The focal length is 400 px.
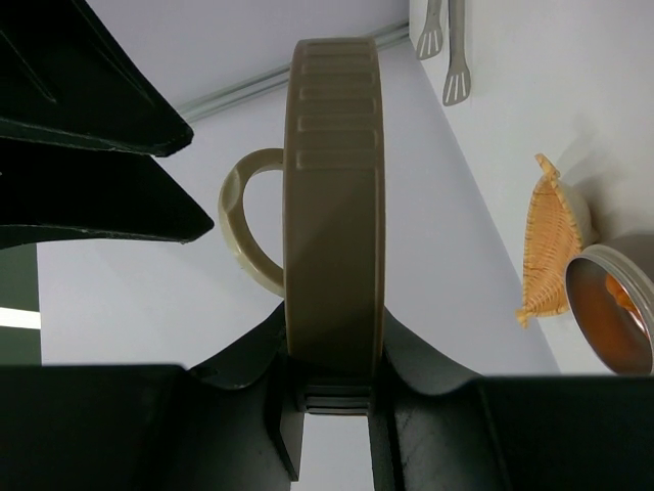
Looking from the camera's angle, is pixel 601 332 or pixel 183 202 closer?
pixel 183 202

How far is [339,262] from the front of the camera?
0.080m

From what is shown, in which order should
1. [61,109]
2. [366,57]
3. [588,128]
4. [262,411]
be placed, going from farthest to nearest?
[588,128] > [61,109] > [366,57] > [262,411]

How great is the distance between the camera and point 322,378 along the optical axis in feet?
0.293

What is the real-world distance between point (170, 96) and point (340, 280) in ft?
2.884

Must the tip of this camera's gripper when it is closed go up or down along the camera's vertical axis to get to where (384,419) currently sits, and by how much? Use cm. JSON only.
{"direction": "down", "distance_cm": 1.7}

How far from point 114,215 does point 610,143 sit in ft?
1.198

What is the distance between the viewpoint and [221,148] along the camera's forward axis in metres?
0.852

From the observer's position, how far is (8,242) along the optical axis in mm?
156

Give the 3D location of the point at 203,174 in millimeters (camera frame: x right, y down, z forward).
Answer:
(-271, -152, 843)

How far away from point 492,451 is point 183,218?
0.463 ft

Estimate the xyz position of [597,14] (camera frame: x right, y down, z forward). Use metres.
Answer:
(0.197, -0.171, 0.293)

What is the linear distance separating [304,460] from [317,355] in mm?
661

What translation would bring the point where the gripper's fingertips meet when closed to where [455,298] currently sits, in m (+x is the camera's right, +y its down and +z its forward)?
(0.214, 0.071, 0.547)

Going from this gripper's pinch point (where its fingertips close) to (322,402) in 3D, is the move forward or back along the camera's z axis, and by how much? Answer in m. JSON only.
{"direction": "back", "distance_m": 0.053}

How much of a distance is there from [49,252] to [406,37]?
893 mm

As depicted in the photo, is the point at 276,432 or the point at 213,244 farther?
the point at 213,244

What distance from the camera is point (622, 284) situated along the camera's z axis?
285 millimetres

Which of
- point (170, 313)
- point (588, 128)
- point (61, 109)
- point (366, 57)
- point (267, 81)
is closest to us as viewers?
point (366, 57)

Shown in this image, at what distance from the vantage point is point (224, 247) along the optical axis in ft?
2.570

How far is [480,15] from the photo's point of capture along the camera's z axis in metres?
0.475

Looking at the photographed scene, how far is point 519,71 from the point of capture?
0.431 m

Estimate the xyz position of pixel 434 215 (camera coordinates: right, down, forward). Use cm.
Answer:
(19.1, -5.7, 74.3)

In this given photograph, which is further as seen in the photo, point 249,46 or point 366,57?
point 249,46

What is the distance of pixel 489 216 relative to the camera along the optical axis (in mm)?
725

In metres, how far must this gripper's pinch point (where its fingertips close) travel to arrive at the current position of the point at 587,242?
0.317

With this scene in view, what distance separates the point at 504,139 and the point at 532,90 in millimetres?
117
